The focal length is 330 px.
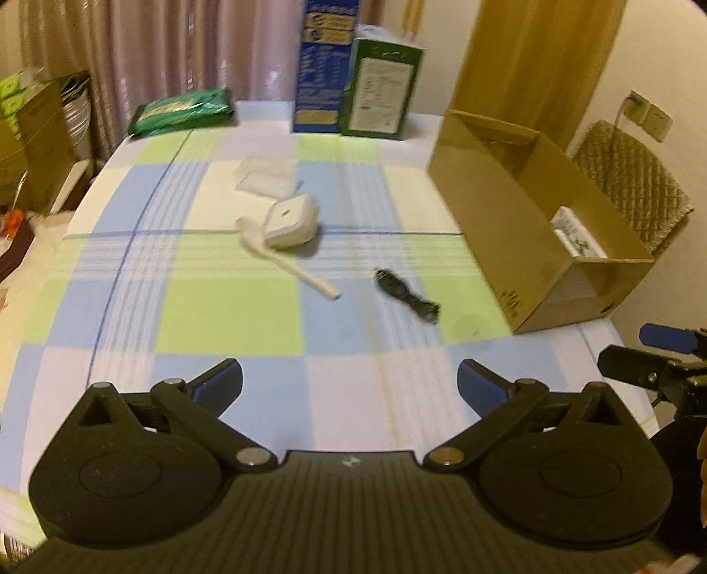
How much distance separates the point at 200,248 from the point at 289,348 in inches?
6.68

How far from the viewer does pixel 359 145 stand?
57.5cm

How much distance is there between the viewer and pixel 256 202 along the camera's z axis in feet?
1.405

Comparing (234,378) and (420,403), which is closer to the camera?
(234,378)

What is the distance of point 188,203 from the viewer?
408mm

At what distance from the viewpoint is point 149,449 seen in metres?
0.054

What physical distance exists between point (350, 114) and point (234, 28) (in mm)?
1034

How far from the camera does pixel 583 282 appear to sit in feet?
0.941

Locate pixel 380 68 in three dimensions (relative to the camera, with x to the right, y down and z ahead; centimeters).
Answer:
(5.2, -37.4, 48.7)

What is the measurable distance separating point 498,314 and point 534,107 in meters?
0.767

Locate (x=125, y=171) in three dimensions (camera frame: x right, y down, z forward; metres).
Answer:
(-0.376, -0.185, 0.432)

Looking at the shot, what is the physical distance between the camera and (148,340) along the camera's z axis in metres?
0.275

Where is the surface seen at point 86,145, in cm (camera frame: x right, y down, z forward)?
(-121.1, -62.8, 104.2)

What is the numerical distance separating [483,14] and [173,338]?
2.882 ft

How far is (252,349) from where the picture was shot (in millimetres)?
292

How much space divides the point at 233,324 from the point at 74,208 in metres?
1.194

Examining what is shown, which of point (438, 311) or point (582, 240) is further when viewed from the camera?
point (582, 240)

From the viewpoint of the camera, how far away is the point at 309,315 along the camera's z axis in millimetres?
329

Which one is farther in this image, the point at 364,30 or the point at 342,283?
the point at 364,30

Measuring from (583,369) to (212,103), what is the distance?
74.4 centimetres

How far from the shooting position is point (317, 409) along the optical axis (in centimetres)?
26.5

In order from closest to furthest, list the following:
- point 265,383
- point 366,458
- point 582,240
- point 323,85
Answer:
1. point 366,458
2. point 265,383
3. point 582,240
4. point 323,85

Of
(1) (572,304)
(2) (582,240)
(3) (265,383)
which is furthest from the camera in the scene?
(2) (582,240)
